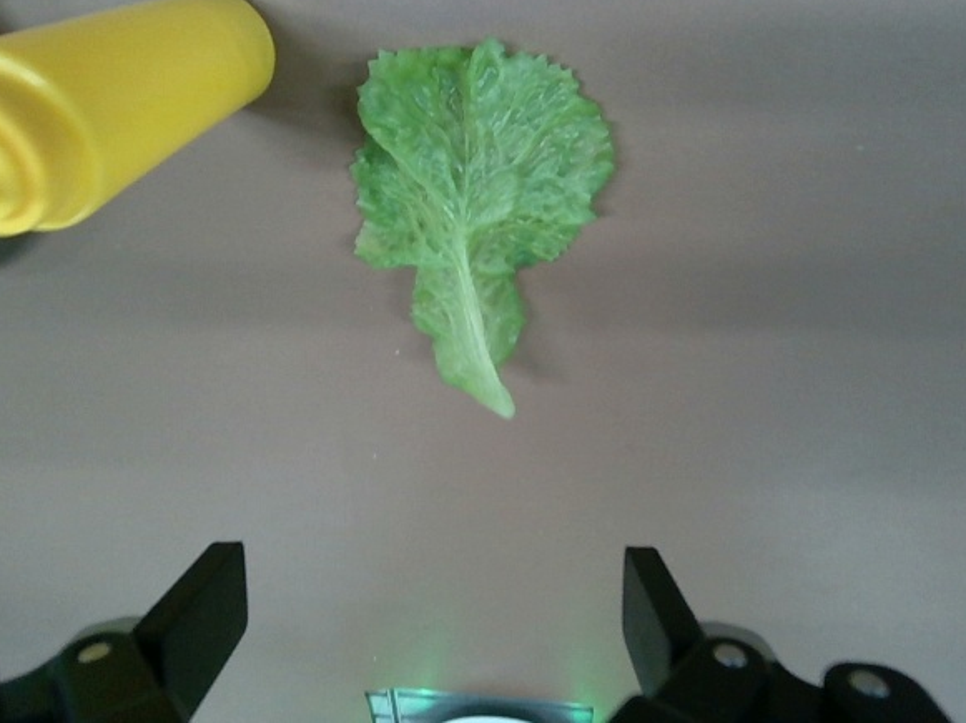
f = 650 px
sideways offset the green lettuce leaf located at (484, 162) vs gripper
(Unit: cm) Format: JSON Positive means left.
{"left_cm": -1.3}
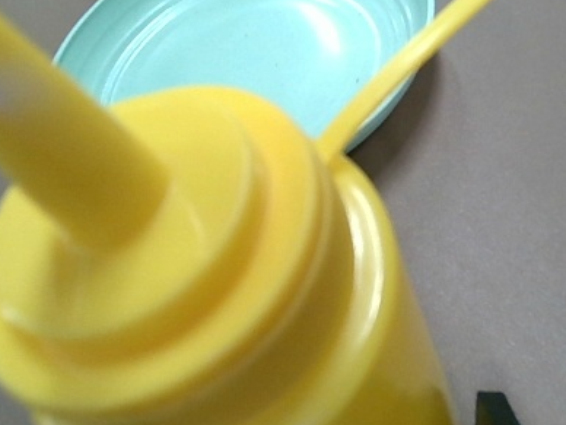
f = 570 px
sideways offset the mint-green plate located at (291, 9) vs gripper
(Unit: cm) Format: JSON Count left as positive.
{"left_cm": 2.9}
